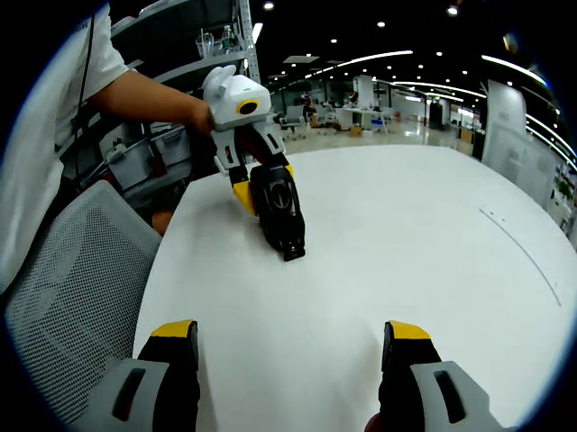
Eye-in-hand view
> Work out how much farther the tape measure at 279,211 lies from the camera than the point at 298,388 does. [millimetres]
106
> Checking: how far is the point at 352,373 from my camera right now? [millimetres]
103
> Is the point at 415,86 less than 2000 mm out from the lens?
No.
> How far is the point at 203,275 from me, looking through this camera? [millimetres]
204
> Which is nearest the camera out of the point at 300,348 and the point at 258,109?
point at 300,348
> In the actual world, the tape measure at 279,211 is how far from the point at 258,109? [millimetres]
139
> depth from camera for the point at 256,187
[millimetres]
219
